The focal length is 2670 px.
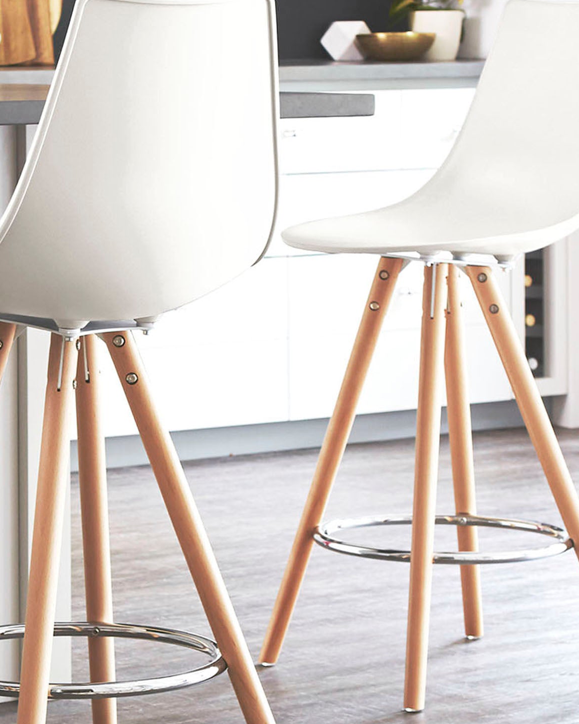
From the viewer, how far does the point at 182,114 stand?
304cm

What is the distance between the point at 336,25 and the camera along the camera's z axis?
8418 mm

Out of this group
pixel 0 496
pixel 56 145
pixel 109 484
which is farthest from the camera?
pixel 109 484

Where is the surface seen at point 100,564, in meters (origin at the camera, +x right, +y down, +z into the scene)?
(-0.26, 0.27, 3.62)

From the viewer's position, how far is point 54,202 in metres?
2.99

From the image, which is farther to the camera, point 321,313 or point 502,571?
point 321,313

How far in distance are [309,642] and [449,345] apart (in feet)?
2.17

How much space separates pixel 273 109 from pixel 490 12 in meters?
5.41

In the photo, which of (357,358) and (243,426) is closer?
(357,358)

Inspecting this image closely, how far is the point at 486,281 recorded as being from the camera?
436 centimetres

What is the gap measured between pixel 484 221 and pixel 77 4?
167 centimetres

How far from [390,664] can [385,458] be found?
3.01m

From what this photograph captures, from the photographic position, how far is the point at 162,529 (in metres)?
6.24

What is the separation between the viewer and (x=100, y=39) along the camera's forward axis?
291 cm

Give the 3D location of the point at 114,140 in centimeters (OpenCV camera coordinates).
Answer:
(-20, -25, 299)

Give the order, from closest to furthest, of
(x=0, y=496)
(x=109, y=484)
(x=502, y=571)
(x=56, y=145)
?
(x=56, y=145) < (x=0, y=496) < (x=502, y=571) < (x=109, y=484)

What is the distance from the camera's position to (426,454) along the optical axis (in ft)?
13.7

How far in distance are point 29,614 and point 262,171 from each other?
0.60 meters

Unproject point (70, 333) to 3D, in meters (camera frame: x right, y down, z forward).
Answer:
(-0.26, -0.03, 3.18)

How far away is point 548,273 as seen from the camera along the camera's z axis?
8.18 metres

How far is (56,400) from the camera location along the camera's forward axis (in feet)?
10.5

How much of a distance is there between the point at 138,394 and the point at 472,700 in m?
1.19

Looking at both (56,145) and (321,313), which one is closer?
(56,145)
